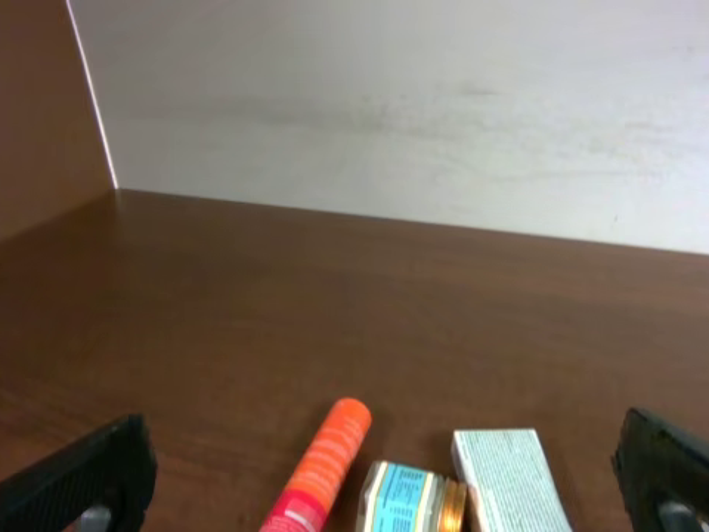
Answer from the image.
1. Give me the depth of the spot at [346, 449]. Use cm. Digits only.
28.1
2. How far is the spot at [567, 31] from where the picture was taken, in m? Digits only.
0.490
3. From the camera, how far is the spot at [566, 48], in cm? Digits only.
49.7
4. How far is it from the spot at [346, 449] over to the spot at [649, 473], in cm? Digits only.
22.0
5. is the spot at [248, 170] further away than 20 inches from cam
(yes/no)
yes
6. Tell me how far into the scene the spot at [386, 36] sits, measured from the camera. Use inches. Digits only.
21.4
